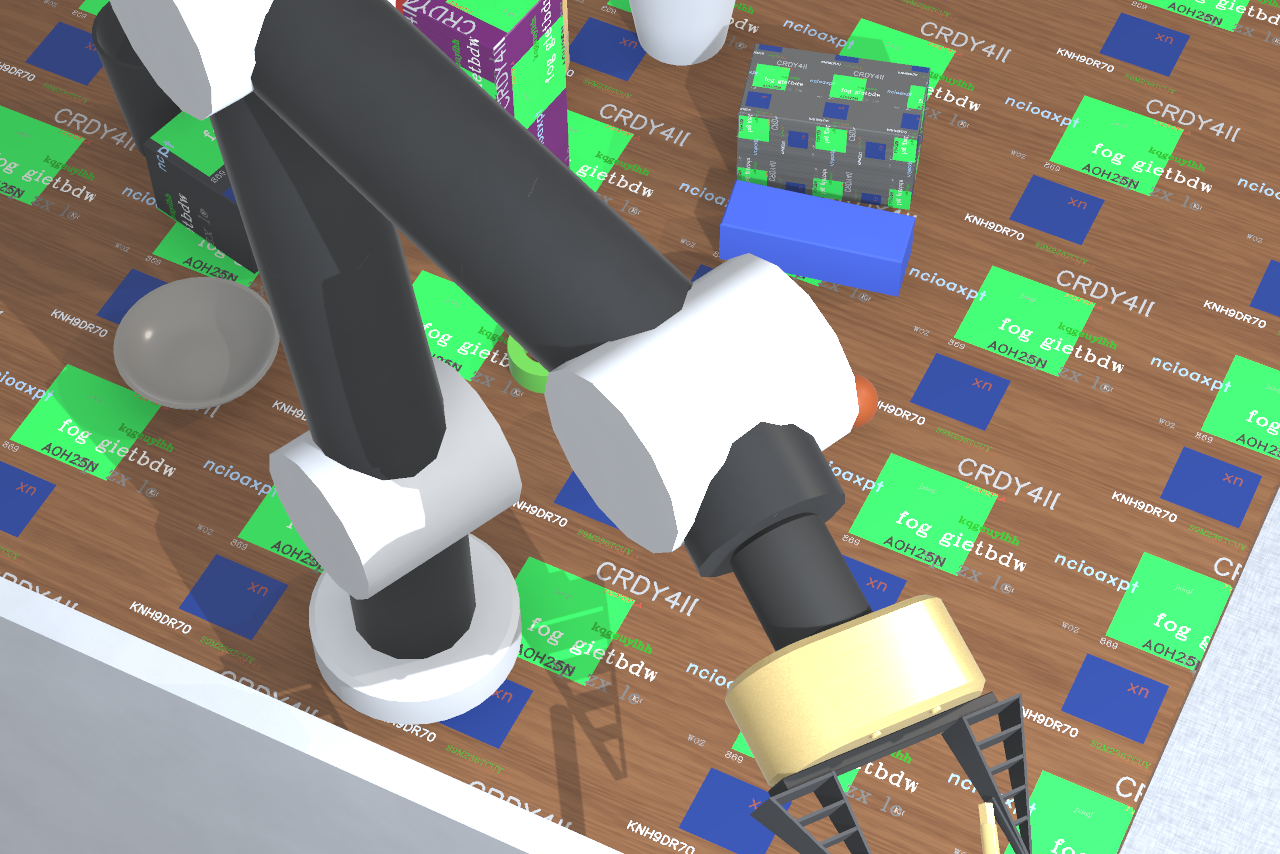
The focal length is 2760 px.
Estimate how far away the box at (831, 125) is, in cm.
184.0
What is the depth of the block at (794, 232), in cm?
183.0
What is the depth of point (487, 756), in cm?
164.3
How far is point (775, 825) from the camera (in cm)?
117.0
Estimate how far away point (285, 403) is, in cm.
179.6
